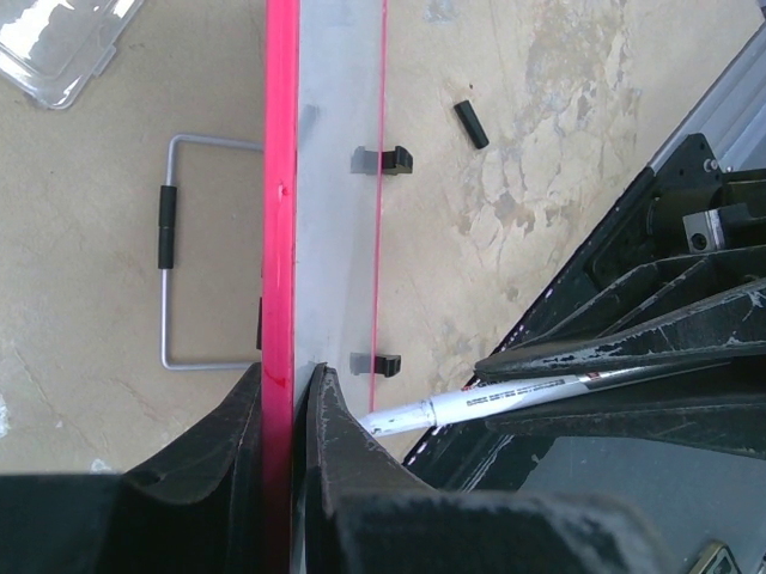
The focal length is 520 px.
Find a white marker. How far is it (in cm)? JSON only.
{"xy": [469, 403], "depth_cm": 15.7}
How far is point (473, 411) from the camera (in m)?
0.156
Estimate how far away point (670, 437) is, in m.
0.134
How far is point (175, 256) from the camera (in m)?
0.335
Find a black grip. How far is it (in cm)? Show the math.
Pixel: (166, 194)
Opposite edges: (165, 268), (168, 186)
Span in the image = √((168 − 165)² + (268 − 186)²) = 82 px
Physical span ≈ 5.2 cm
Distance from the camera = focal length × physical span / span in the image = 520 × 5.2 / 82 = 33.0 cm
